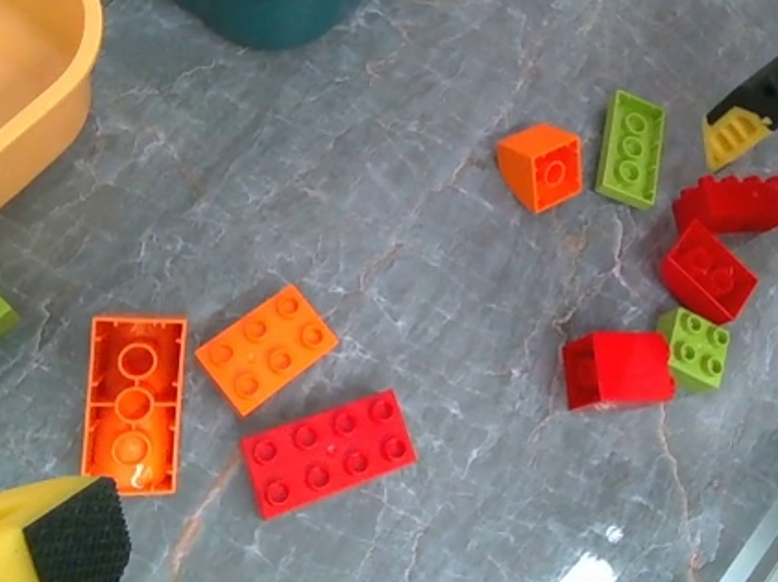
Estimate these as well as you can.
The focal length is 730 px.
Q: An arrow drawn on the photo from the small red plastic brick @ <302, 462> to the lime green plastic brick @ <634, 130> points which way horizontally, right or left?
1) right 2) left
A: 1
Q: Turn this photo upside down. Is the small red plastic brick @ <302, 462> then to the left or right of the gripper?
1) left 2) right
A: 2
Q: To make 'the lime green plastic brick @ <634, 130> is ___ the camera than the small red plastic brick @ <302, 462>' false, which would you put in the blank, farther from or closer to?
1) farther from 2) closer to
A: 2
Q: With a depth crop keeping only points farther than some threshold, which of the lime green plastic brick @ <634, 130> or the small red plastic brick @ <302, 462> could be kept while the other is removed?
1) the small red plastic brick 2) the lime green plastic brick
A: 2
